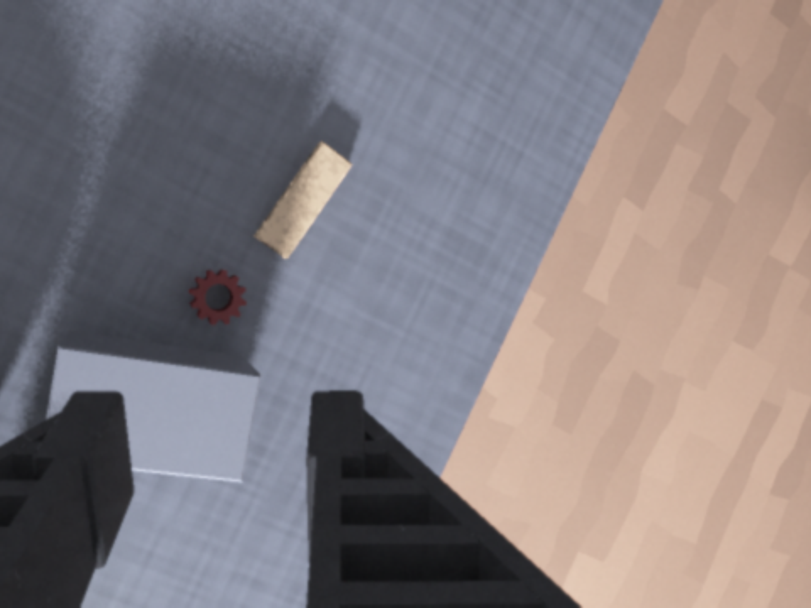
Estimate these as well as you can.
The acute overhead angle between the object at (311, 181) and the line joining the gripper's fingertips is 55°.
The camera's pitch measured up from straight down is 19°.
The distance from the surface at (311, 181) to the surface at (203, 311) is 75 mm.
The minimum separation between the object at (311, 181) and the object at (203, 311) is 19 mm.
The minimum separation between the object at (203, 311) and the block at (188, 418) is 13 mm.
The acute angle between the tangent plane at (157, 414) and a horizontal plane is 0°.
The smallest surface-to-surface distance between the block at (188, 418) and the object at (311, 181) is 48 mm.
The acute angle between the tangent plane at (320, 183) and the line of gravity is 90°.
